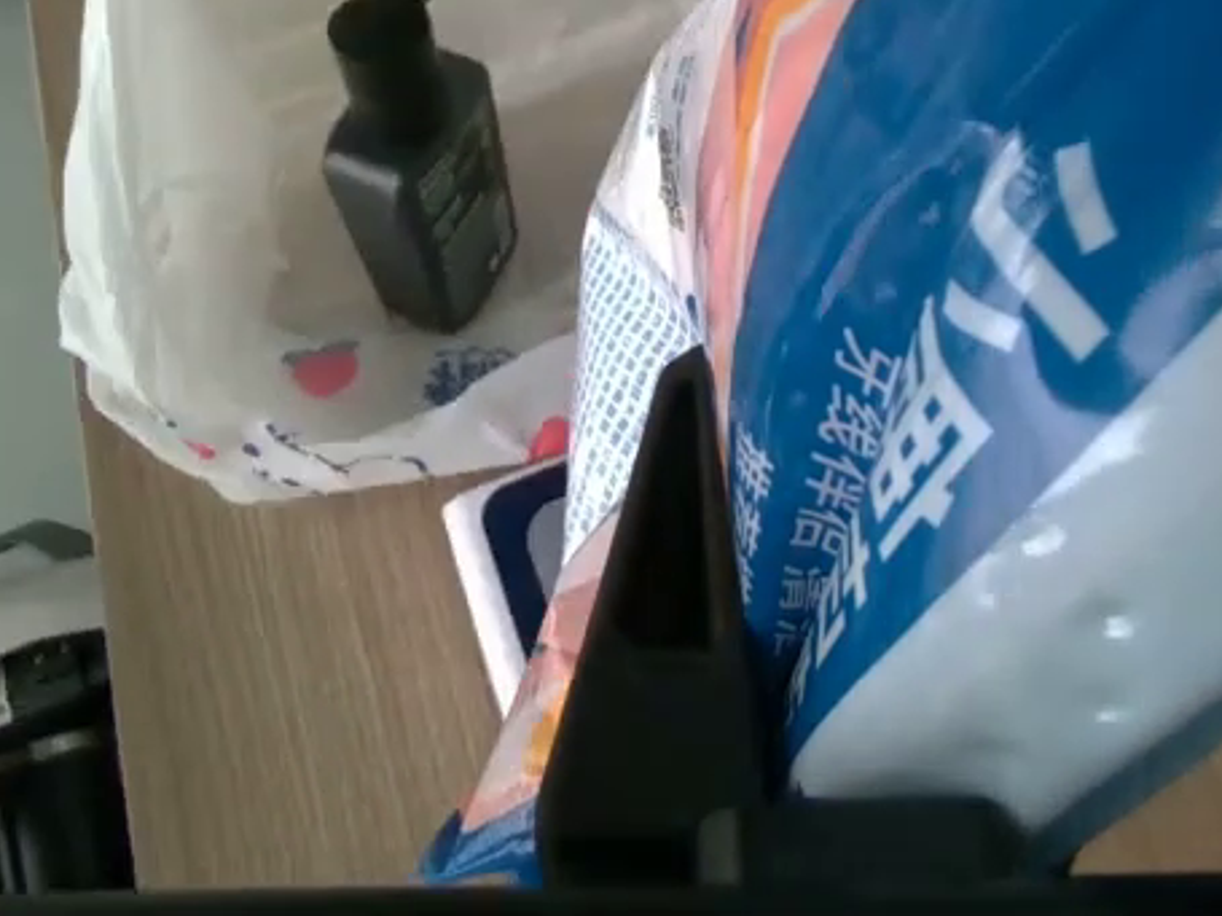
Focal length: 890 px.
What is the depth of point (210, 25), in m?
0.349
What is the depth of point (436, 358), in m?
0.364
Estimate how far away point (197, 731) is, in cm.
30.5
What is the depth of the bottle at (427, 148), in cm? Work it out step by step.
Physical size ≈ 6.2 cm
Edges: (323, 168), (497, 136)
Apparent size = √((497 - 323)² + (168 - 136)²) = 177 px
Distance = focal length × physical size / apparent size = 890 × 6.2 / 177 = 31.2 cm
